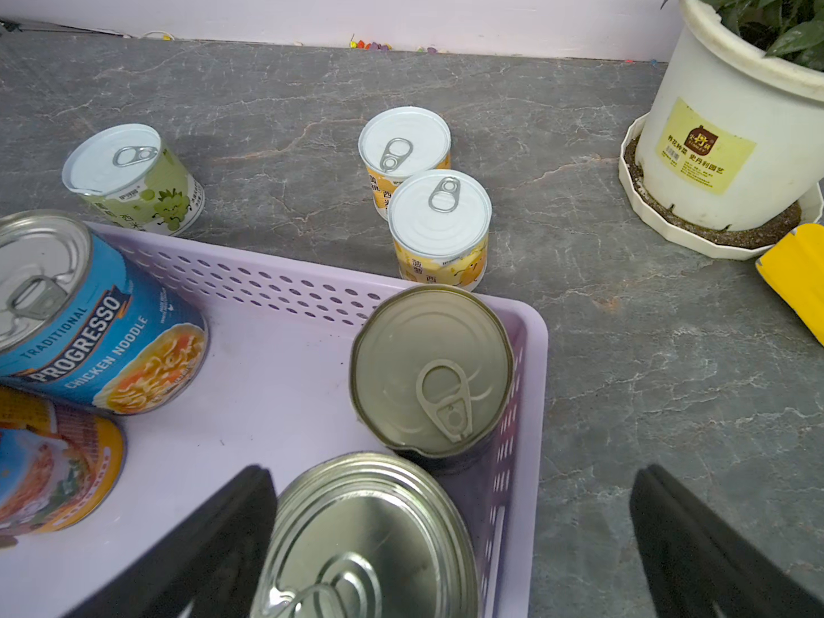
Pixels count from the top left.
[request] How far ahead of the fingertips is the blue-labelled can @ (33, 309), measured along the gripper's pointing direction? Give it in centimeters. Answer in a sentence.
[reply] It's 9.4 cm.
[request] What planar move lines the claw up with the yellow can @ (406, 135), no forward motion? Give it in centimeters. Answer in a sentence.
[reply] That's 3.7 cm to the left and 4.3 cm up.
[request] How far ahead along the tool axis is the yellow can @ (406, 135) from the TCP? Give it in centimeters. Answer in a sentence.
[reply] It's 26.4 cm.
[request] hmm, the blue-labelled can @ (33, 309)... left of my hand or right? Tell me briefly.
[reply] From what I can see, left.
